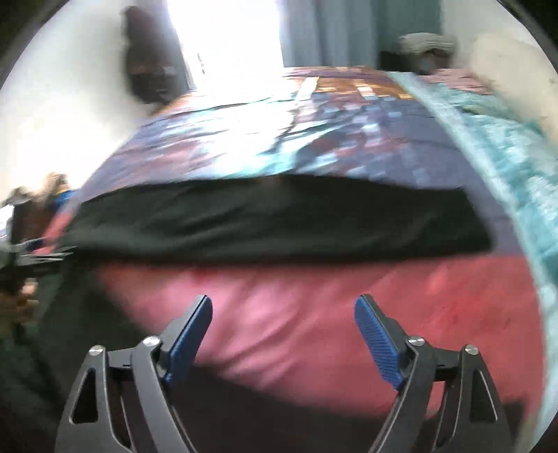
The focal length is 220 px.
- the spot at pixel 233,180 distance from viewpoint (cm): 32.0
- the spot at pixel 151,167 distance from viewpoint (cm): 41.6
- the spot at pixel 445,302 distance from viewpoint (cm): 17.9
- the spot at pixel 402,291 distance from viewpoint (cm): 19.4
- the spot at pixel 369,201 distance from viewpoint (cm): 25.8
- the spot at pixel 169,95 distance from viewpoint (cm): 176.5
